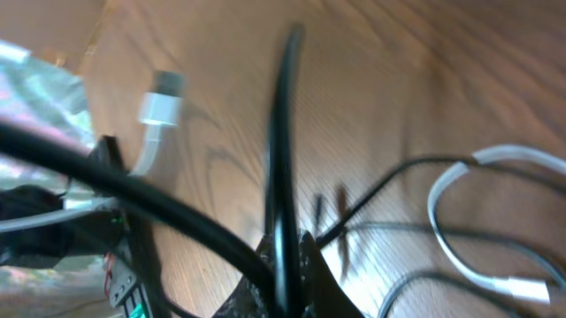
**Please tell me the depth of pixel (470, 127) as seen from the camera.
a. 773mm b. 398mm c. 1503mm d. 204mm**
d. 204mm

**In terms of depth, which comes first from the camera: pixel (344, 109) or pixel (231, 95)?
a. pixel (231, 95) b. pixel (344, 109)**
b. pixel (344, 109)

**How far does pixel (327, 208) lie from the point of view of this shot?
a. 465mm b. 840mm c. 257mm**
c. 257mm

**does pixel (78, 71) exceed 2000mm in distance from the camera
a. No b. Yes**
a. No

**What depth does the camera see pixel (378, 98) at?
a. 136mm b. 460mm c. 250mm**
c. 250mm

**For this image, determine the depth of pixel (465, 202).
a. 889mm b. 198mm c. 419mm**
b. 198mm

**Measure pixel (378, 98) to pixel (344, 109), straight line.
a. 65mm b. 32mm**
b. 32mm

